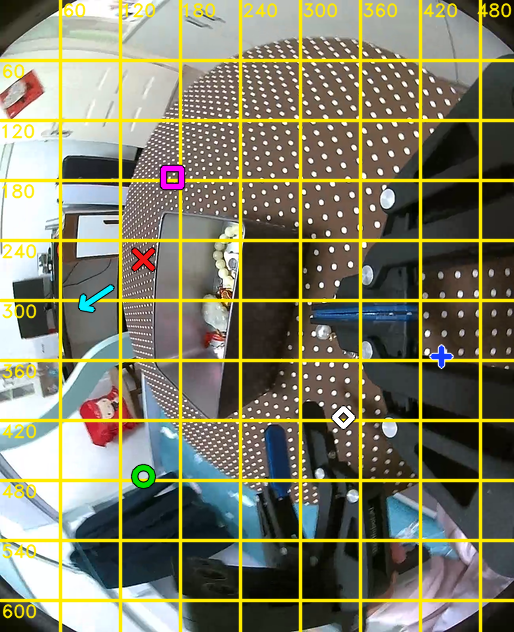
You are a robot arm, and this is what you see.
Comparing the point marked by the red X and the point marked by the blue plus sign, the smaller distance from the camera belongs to the point marked by the blue plus sign.
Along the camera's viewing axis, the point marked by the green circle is 128.4 cm out.
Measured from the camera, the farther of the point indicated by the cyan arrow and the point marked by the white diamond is the point indicated by the cyan arrow.
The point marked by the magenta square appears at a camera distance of 26.8 cm.
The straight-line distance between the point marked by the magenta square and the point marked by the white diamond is 33.0 cm.
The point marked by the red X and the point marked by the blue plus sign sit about 39.0 cm from each other.
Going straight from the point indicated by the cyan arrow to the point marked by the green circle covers 156.6 cm.
